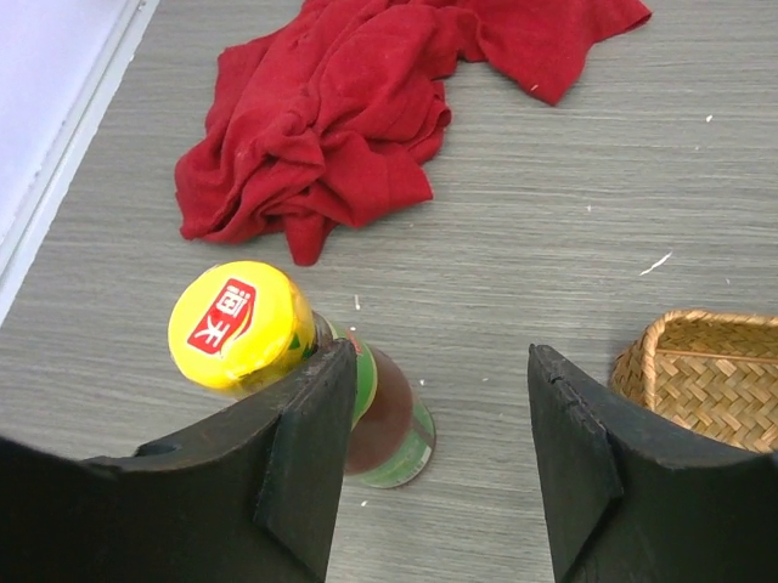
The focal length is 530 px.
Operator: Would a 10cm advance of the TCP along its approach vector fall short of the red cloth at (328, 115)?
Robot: Yes.
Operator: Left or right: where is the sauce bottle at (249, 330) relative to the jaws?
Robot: Left, that's it.
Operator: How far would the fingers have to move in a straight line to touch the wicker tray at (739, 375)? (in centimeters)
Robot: Around 21.5cm to the wicker tray at (739, 375).
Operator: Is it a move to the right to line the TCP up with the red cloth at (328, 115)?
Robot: No.
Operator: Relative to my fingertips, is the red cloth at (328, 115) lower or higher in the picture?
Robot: In the picture, the red cloth at (328, 115) appears higher than the fingertips.
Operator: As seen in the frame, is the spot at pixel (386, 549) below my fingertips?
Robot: Yes.
